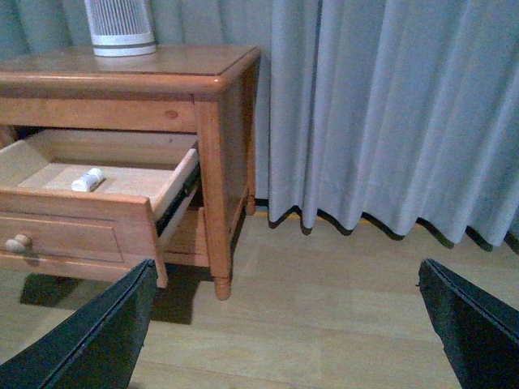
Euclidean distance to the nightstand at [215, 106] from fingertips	43.8 cm
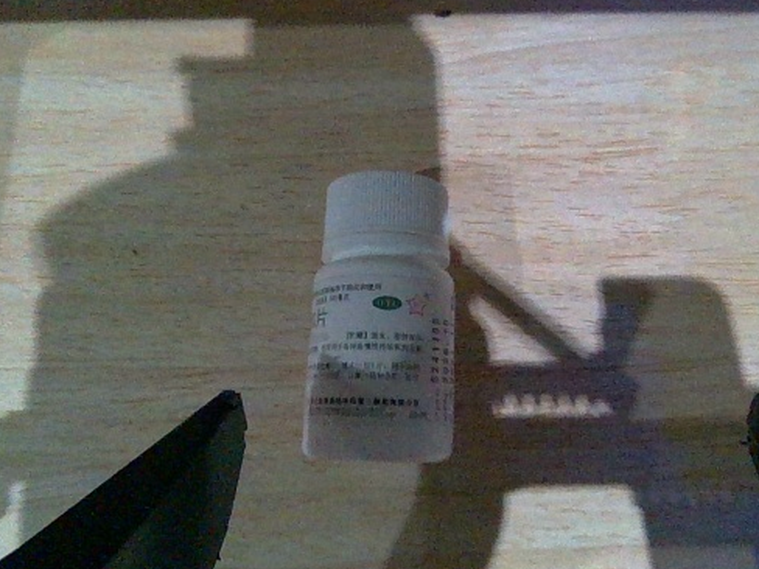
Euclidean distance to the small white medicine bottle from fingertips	2.9 cm
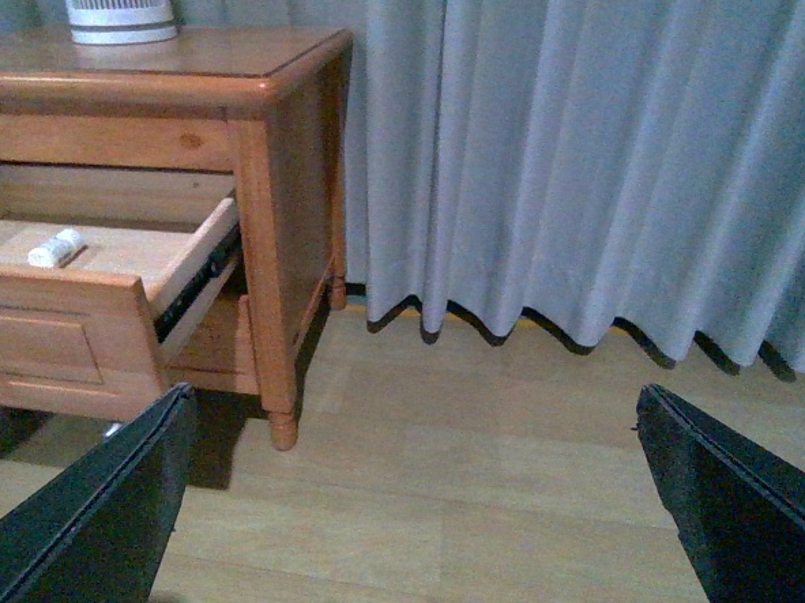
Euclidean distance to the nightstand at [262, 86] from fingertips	43.1 cm
